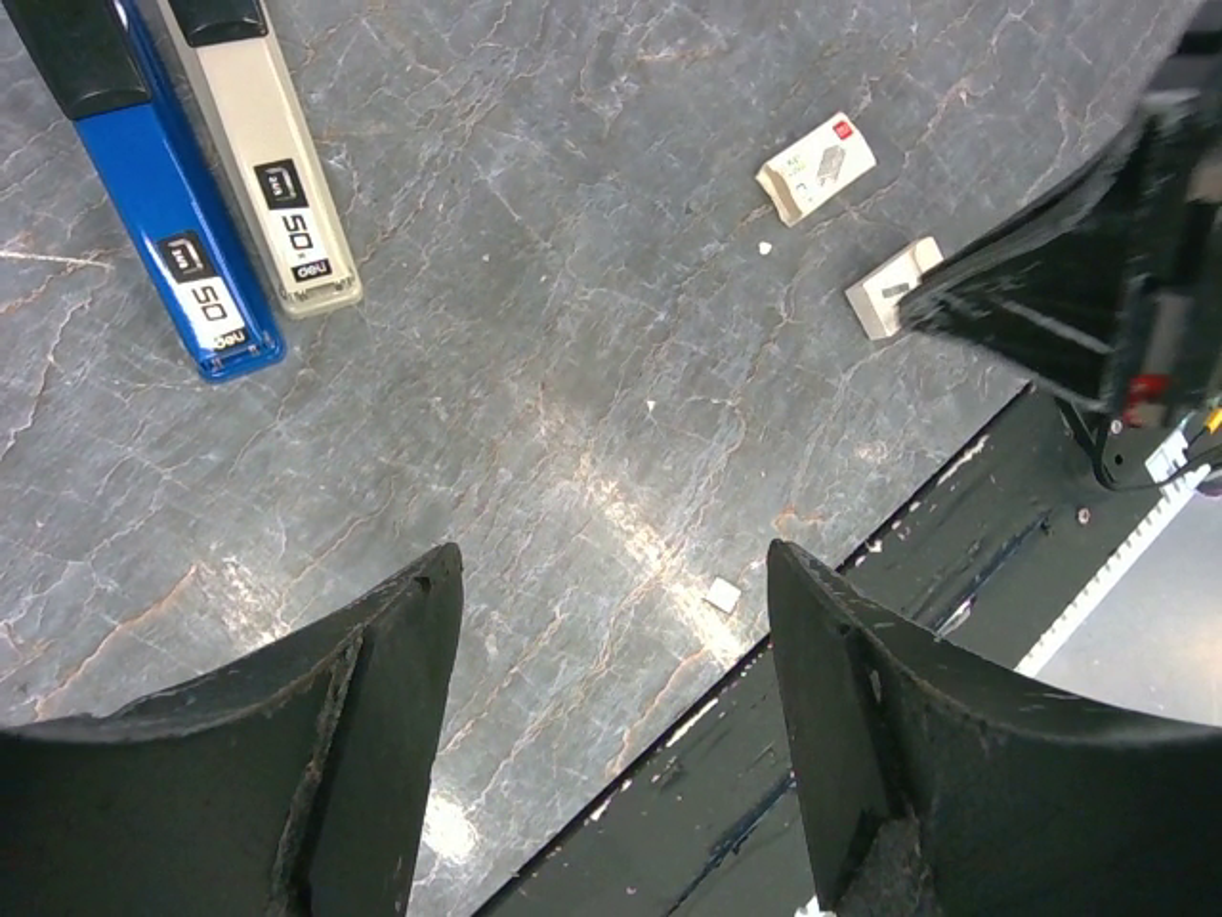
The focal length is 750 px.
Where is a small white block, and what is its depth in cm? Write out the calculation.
Location: (804, 176)
Endpoints: (772, 198), (862, 137)
Span in the image = √((862 - 772)² + (198 - 137)²) = 109 px
Real span ≈ 5.5 cm
Distance = focal length × real span / span in the image = 750 × 5.5 / 109 = 37.8 cm
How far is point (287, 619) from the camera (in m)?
0.29
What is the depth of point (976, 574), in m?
0.41
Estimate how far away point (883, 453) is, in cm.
38.8
